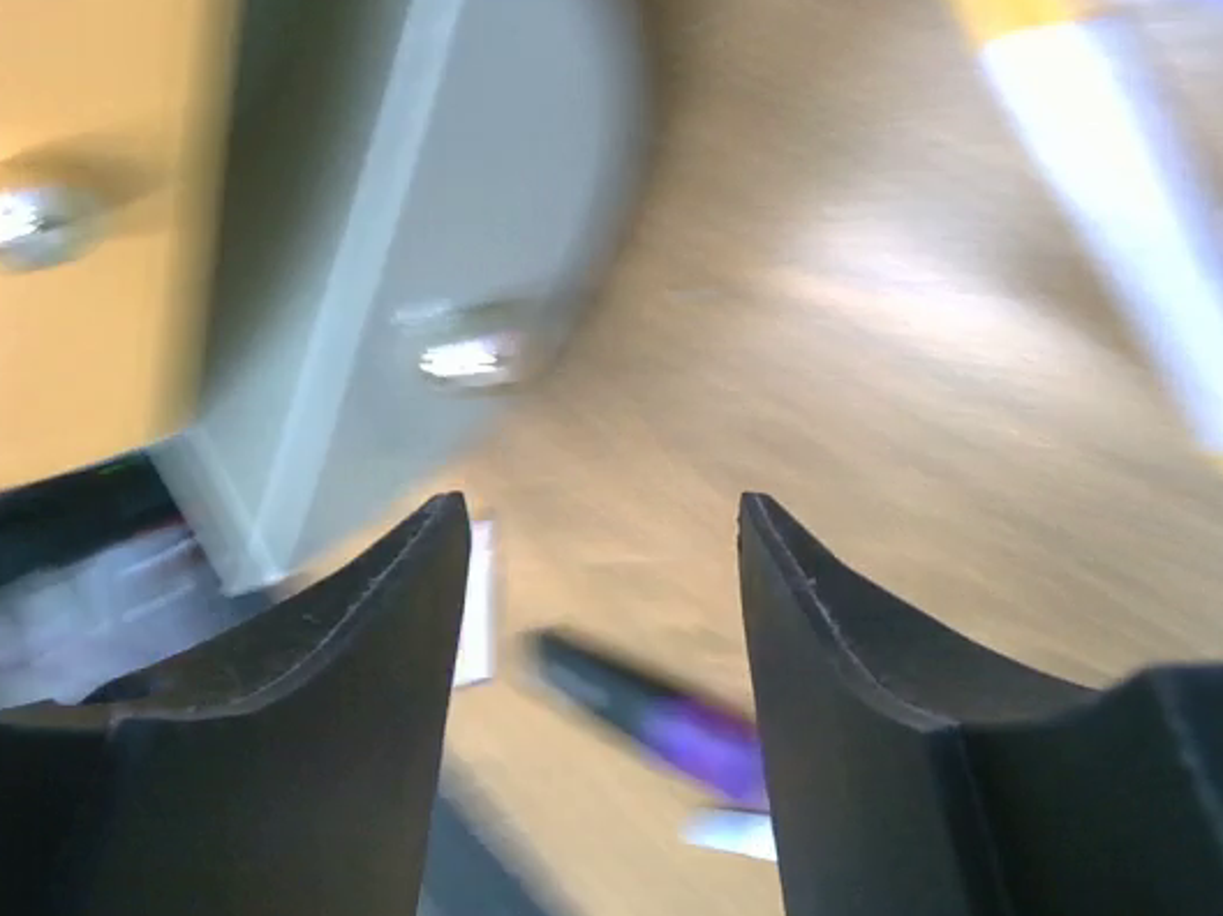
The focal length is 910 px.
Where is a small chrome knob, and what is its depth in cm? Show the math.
Position in the image: (26, 227)
Edge pixels: (19, 183), (32, 270)
Size in pixels = √((32 − 19)² + (270 − 183)²) = 88 px
Real size ≈ 1.8 cm
Distance from the camera = focal length × real size / size in pixels = 910 × 1.8 / 88 = 18.6 cm
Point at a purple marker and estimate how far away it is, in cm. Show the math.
Position in the image: (710, 743)
Edge pixels: (637, 741), (671, 685)
Size in pixels = √((671 − 637)² + (741 − 685)²) = 66 px
Real size ≈ 2.0 cm
Distance from the camera = focal length × real size / size in pixels = 910 × 2.0 / 66 = 27.6 cm
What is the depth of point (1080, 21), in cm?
16.3
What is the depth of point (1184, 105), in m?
0.156
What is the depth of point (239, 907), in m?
0.068
